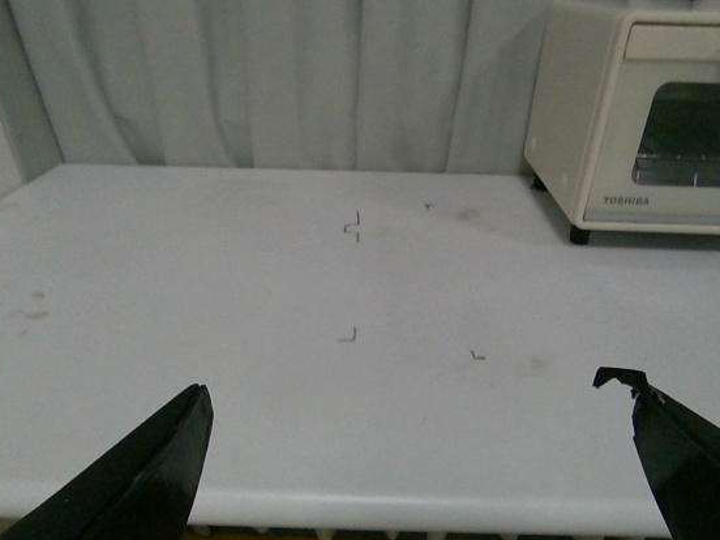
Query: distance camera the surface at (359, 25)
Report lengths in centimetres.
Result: 60.1
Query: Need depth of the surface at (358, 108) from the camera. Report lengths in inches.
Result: 25.5
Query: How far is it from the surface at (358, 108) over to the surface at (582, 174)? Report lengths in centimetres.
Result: 28.6
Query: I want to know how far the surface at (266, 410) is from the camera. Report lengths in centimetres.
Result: 34.4
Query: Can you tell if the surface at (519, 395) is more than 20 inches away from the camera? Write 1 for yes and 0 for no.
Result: 0
